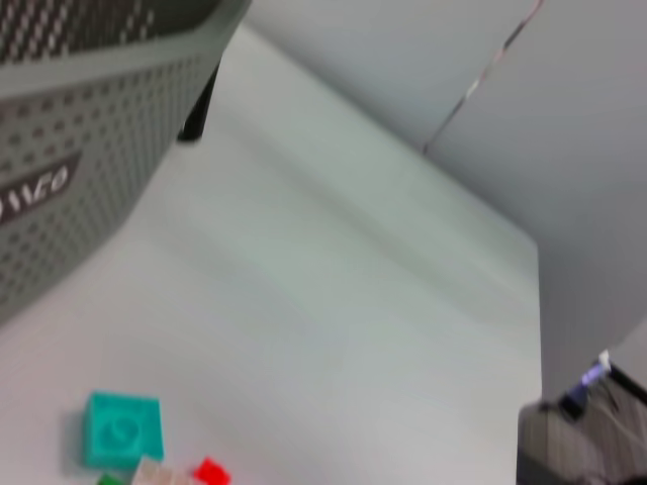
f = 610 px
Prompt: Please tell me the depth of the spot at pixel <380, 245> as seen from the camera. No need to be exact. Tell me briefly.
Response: Depth: 569 mm.

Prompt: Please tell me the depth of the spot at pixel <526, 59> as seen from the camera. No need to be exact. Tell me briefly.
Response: Depth: 809 mm.

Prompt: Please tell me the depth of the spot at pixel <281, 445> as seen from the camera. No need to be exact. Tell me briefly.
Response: Depth: 323 mm.

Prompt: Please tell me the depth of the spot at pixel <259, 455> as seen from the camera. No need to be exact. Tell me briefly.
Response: Depth: 311 mm.

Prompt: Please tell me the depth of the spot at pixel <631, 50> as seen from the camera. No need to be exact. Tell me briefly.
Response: Depth: 773 mm.

